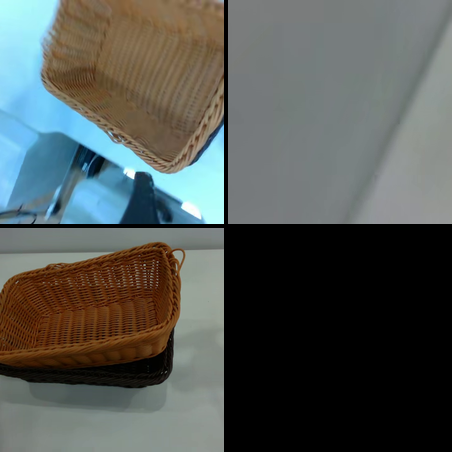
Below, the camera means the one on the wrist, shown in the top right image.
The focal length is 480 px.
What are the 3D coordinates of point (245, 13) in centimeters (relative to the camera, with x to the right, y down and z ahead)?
(-9.7, -10.1, 51.4)

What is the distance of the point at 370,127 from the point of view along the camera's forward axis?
2.204 feet

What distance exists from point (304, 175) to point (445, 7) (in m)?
0.304

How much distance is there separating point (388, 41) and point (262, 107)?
0.193 meters

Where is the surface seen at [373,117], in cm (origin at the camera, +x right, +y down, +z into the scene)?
(4.6, 0.8, 66.9)

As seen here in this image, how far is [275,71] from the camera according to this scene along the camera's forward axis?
1.822ft

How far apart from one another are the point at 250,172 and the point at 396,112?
0.230 meters

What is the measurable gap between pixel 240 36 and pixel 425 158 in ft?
0.873

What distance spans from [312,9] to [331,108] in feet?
0.423

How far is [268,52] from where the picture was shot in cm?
54.2

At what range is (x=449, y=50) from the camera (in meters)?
0.626

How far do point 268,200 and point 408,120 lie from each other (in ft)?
0.679

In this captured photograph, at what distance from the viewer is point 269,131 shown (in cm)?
57.6

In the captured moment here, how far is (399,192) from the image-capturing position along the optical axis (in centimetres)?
61.7

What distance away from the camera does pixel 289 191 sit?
62.1 cm

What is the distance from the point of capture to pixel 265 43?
538 millimetres

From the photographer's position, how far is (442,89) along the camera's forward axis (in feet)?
2.022

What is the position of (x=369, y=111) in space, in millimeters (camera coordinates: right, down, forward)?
(40, -1, 661)
